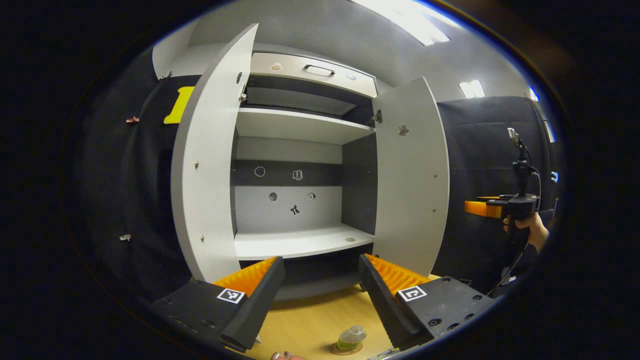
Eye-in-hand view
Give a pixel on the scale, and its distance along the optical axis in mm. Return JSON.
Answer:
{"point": null, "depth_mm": null}
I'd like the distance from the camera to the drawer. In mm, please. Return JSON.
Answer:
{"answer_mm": 430}
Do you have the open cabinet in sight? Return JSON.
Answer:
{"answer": true}
